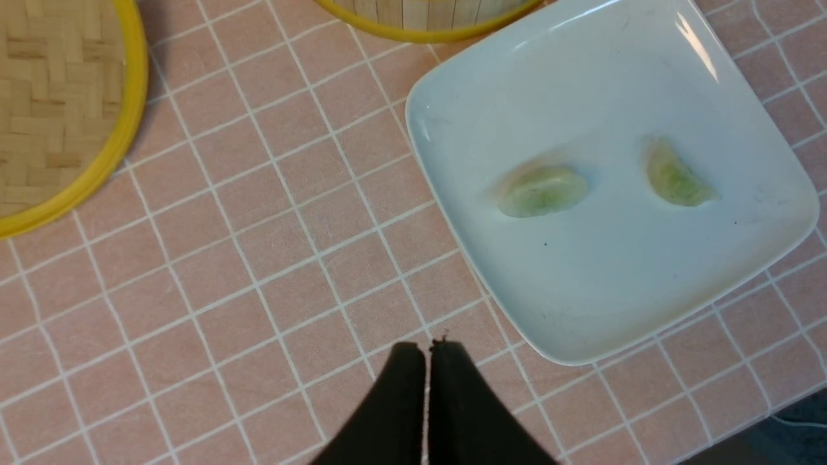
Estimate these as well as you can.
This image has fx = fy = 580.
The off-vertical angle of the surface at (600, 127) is 89°.
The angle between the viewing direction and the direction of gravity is 9°.
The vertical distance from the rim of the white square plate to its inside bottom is 0.6 inches.
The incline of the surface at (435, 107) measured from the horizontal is 29°.
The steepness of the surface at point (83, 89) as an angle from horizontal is 11°.
